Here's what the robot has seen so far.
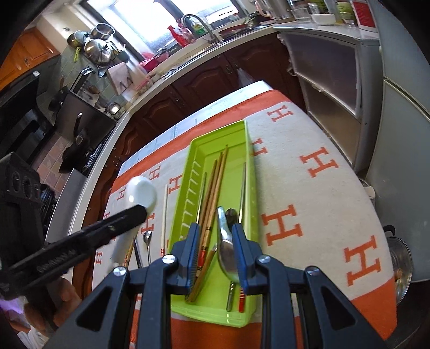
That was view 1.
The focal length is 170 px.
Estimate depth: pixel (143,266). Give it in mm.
I'd estimate 276 mm.
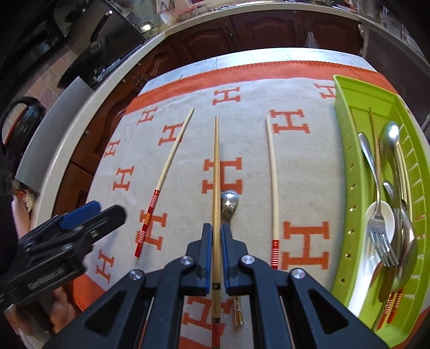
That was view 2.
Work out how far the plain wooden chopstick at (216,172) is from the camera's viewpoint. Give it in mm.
Estimated at 150 mm.
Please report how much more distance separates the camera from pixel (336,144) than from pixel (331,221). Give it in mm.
About 26 mm further away.
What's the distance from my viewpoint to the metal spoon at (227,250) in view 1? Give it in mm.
Close to 182 mm.
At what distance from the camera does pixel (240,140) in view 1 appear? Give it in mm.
I'd say 303 mm.
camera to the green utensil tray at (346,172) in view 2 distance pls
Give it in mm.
I'd say 130 mm.
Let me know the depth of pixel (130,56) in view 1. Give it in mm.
That's 998 mm.
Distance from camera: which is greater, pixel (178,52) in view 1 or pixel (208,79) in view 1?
Pixel (178,52) in view 1 lies farther out.
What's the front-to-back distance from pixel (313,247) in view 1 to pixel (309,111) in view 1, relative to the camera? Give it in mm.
743 mm.
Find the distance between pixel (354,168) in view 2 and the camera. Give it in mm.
Estimated at 106 mm.
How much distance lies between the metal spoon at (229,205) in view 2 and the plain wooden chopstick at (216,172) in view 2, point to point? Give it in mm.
Around 37 mm, point to point.
